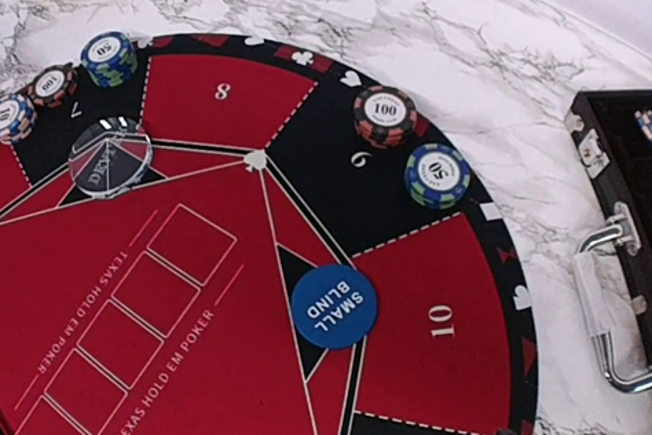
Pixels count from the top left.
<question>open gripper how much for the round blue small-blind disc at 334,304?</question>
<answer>0.048 m</answer>
